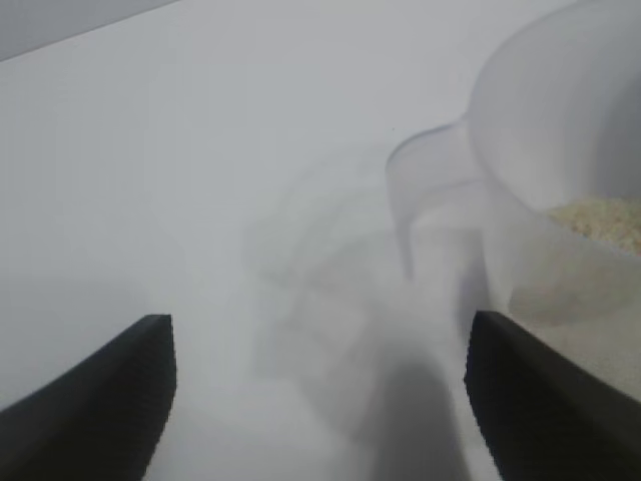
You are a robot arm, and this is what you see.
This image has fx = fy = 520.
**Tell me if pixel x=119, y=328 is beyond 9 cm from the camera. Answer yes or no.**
Yes

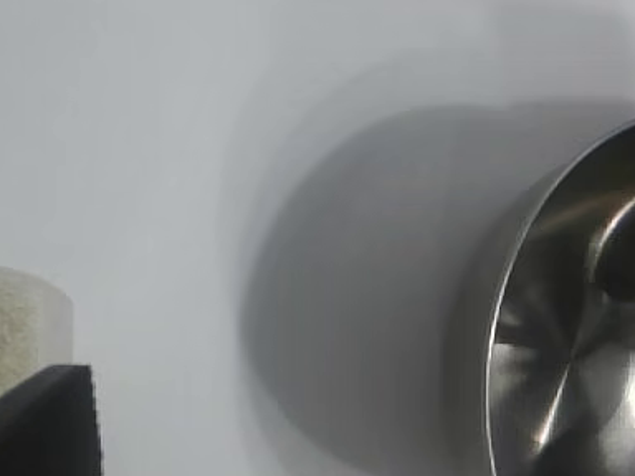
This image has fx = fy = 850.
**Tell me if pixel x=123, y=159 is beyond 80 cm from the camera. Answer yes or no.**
No

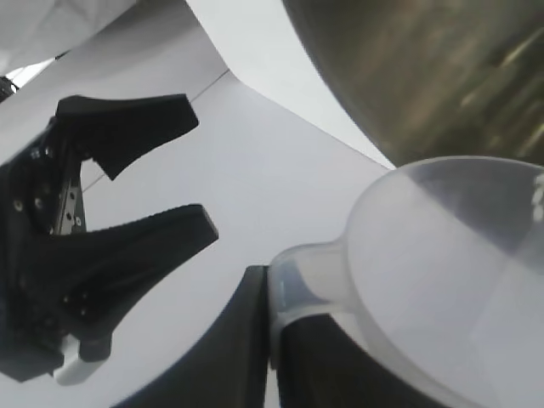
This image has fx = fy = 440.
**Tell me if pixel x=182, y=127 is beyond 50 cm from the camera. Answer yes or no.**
No

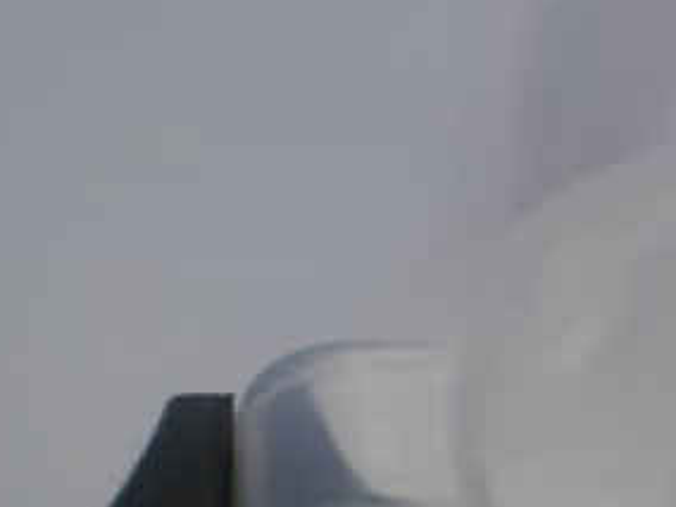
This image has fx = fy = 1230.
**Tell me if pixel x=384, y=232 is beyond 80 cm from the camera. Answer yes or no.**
No

